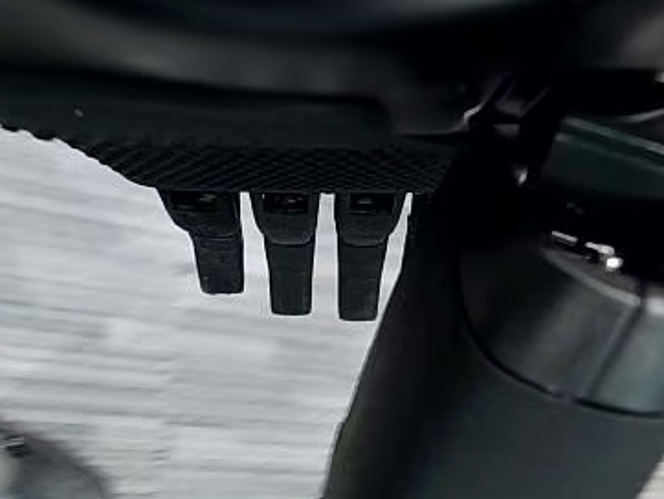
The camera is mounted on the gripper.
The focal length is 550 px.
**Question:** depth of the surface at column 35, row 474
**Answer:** 50.8 centimeters.

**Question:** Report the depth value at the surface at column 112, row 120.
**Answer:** 6.2 centimeters.

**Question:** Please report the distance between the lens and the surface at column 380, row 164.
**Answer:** 7.4 centimeters.

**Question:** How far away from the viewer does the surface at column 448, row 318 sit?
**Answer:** 5.8 centimeters.

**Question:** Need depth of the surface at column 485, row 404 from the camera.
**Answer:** 5.7 centimeters.

